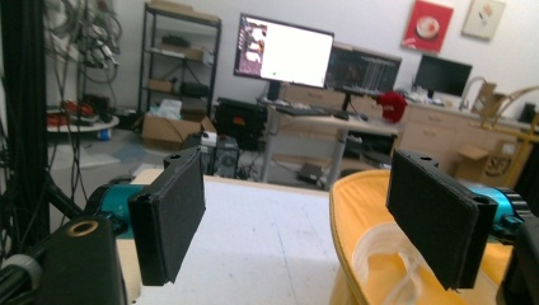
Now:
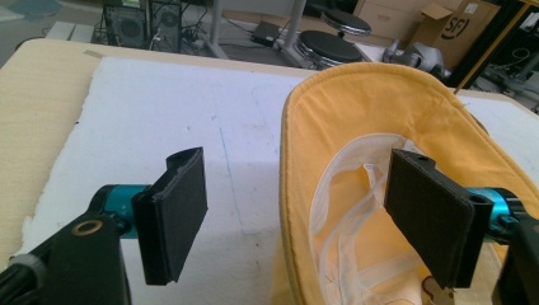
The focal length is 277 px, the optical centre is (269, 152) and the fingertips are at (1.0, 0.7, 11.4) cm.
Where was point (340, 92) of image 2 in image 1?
[368, 188]
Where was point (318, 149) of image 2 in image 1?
[355, 222]
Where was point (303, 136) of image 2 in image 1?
[343, 209]
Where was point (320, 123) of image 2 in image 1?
[356, 206]
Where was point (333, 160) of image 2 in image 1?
[367, 233]
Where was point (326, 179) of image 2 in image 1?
[363, 245]
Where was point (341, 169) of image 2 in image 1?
[378, 250]
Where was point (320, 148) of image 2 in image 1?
[357, 222]
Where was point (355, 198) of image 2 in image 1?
[394, 283]
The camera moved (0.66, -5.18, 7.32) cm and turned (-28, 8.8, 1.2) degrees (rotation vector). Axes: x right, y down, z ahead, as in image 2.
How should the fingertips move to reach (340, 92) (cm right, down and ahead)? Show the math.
In image 1: (368, 188)
Lens distortion: small
Without the rotation = (368, 188) rotated by (28, -8.8, -1.2) degrees = (325, 47)
Disparity in y = 47 - 92 = -45 px
Pixels from centre = 47 - 152 = -105 px
Depth = (focal length × move down - pixels from centre × move ahead) / disparity = (277 × (-5.18) - (-105) × 7.32) / (-45) = (-1434.86 - (-768.6)) / (-45) = -666.26 / (-45) = 14.8 cm
Right of the camera = (x - centre x) × depth / focal length = (340 - 269) × 14.8 / 277 = 3.8 cm
Down from the camera = (y - centre y) × depth / focal length = (92 - 152) × 14.8 / 277 = -3.2 cm
Offset = (right, down, depth) - fingertips = (3.8, -3.2, 14.8) - (1.0, 0.7, 11.4) = (2.8, -3.9, 3.4) cm
Between the fingers? no
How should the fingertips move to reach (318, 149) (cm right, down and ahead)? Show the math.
In image 1: (355, 222)
Lens distortion: small
Without the rotation = (355, 222) rotated by (28, -8.8, -1.2) degrees = (309, 82)
Disparity in y = 82 - 149 = -67 px
Pixels from centre = 82 - 152 = -70 px
Depth = (focal length × move down - pixels from centre × move ahead) / disparity = (277 × (-5.18) - (-70) × 7.32) / (-67) = (-1434.86 - (-512.4)) / (-67) = -922.46 / (-67) = 13.8 cm
Right of the camera = (x - centre x) × depth / focal length = (318 - 269) × 13.8 / 277 = 2.4 cm
Down from the camera = (y - centre y) × depth / focal length = (149 - 152) × 13.8 / 277 = -0.1 cm
Offset = (right, down, depth) - fingertips = (2.4, -0.1, 13.8) - (1.0, 0.7, 11.4) = (1.4, -0.8, 2.4) cm
Between the fingers? no
